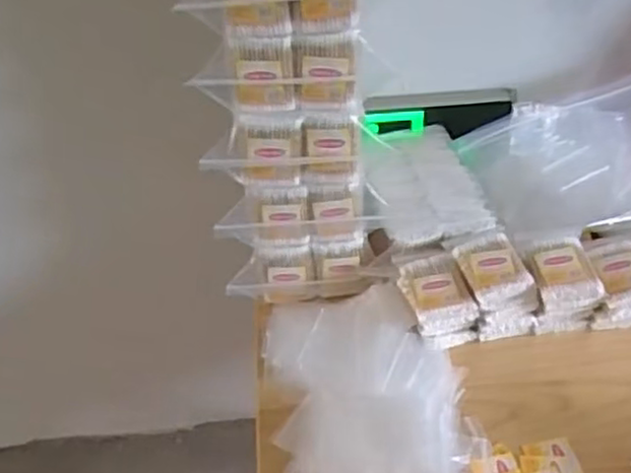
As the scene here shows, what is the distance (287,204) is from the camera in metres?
0.714

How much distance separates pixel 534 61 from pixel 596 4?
9.3cm

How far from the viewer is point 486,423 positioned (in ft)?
2.135

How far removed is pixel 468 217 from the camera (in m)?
0.761

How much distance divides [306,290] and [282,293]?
0.99 inches

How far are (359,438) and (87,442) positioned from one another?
0.762m

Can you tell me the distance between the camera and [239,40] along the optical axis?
24.86 inches

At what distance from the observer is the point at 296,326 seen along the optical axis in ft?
2.334

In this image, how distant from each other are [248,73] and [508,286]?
12.18 inches

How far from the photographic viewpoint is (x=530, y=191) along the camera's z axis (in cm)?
78.2

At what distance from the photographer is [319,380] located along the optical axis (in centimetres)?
67.8

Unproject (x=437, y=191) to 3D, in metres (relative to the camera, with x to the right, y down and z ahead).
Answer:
(0.137, -0.051, 0.801)

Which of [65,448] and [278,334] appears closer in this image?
[278,334]

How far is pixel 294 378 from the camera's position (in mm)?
685

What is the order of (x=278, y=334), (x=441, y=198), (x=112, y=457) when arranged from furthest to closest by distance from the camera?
(x=112, y=457)
(x=441, y=198)
(x=278, y=334)

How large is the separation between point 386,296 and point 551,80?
37.1 centimetres

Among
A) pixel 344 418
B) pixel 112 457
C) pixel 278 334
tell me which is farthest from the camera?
pixel 112 457

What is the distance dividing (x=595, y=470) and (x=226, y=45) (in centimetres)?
48.8

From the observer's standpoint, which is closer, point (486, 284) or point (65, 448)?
point (486, 284)

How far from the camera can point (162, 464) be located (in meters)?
1.164

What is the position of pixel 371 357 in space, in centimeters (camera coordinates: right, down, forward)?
(5.3, 11.5, 68.0)

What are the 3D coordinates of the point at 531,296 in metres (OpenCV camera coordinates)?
(0.209, 0.058, 0.687)
